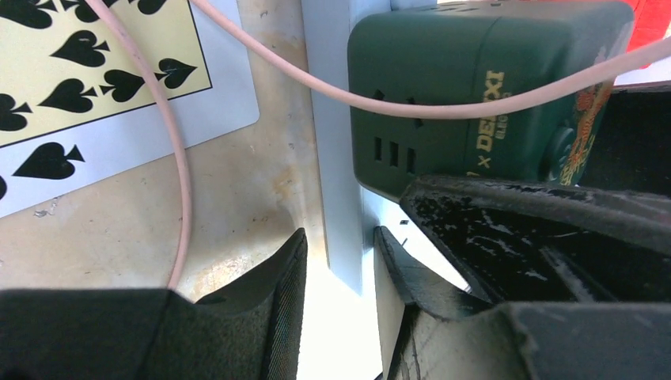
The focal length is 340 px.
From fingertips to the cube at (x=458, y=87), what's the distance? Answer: 8.6 centimetres
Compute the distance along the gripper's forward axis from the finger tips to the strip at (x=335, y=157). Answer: 1.6 centimetres
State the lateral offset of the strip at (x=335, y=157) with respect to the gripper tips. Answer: Left: 0.2 centimetres
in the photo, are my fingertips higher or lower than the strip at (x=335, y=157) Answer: Lower
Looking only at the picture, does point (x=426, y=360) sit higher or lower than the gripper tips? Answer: Lower
